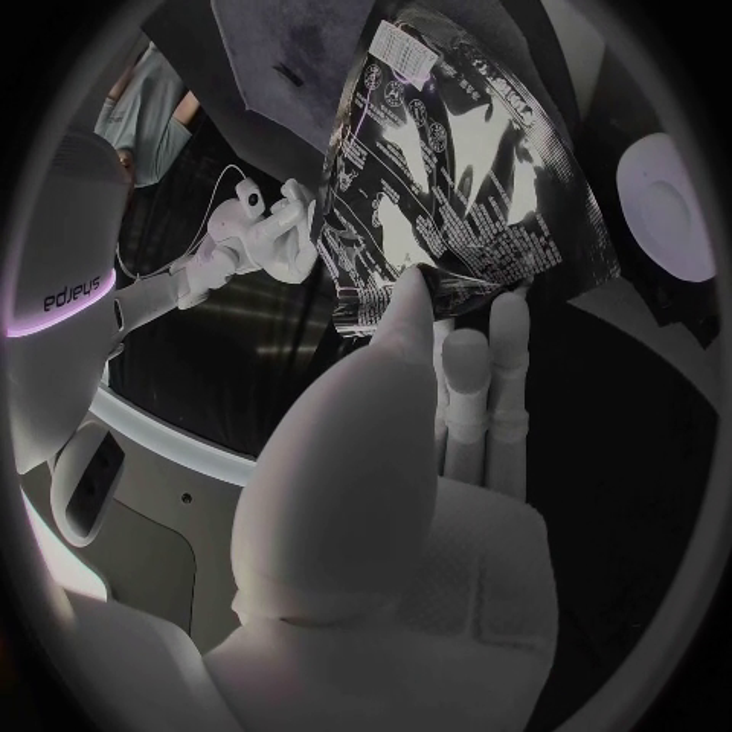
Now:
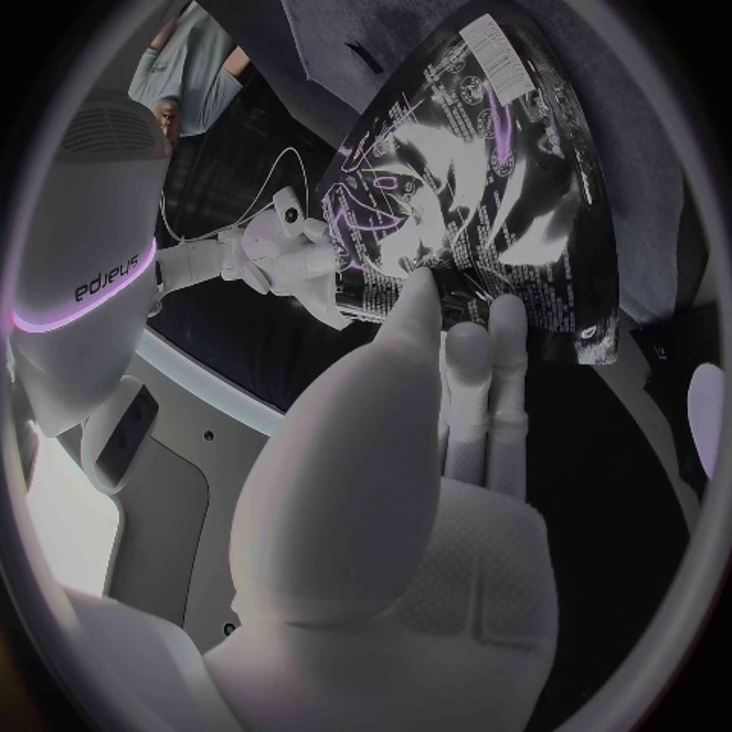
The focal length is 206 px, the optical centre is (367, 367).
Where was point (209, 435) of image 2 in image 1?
[187, 497]
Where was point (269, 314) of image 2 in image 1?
[233, 363]
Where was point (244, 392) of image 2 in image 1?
[218, 448]
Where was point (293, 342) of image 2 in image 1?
[260, 387]
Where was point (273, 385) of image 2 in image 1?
[247, 434]
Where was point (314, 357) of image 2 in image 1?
[284, 398]
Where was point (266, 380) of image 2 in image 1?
[238, 431]
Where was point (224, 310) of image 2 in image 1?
[189, 365]
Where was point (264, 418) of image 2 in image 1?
[239, 470]
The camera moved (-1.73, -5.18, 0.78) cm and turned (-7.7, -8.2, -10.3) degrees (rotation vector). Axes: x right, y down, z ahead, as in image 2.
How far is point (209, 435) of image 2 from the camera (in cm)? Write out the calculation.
Same point in image 1: (187, 497)
Lens distortion: too large to triangulate
Depth ≈ 126.7 cm
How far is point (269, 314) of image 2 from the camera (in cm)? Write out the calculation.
Same point in image 1: (233, 363)
Lens distortion: too large to triangulate
Depth ≈ 143.0 cm
